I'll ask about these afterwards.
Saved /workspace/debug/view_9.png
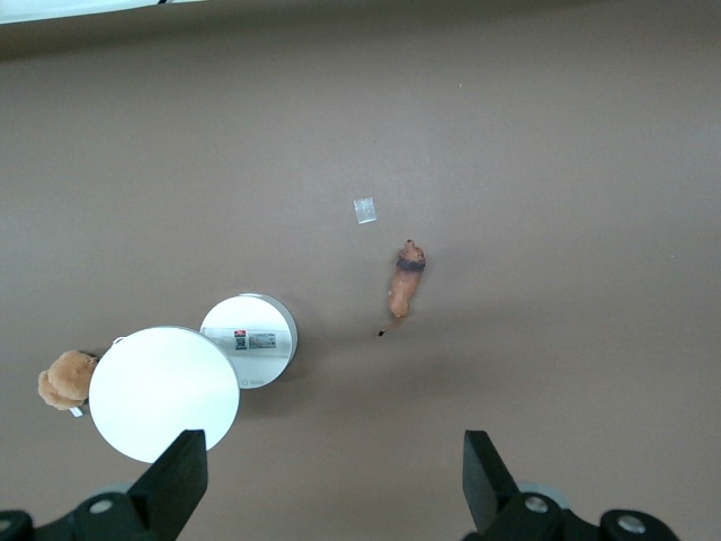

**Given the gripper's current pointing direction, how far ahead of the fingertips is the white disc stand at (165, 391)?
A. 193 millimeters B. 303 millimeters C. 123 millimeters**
A

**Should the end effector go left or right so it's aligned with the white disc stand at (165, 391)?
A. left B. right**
A

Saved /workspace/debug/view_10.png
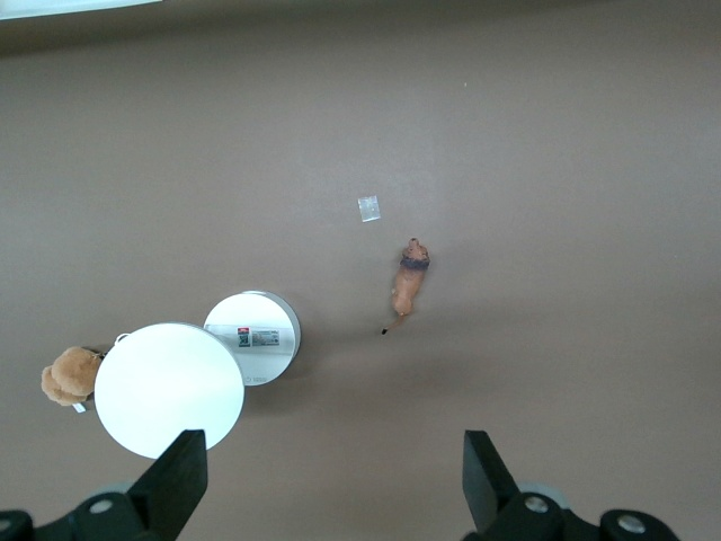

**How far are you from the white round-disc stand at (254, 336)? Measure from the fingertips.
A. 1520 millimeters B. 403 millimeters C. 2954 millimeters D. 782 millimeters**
B

